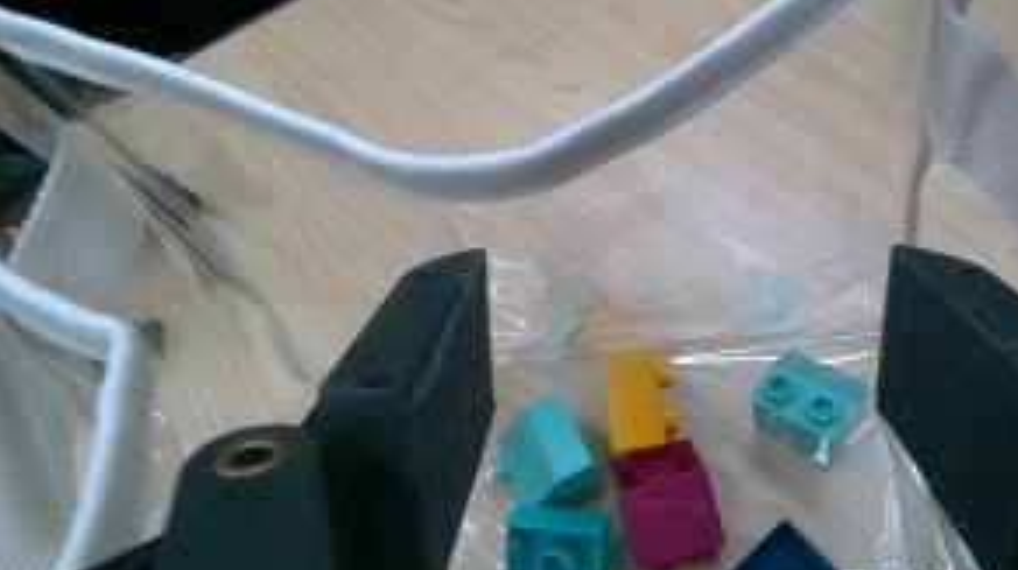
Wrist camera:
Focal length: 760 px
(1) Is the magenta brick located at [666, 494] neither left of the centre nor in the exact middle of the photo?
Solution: yes
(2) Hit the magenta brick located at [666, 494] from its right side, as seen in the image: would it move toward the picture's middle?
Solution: yes
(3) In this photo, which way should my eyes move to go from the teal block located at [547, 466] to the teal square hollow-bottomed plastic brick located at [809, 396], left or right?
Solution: right
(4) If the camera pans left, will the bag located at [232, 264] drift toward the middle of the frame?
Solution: yes
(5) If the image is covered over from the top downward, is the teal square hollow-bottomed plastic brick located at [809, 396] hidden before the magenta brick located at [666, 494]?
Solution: yes
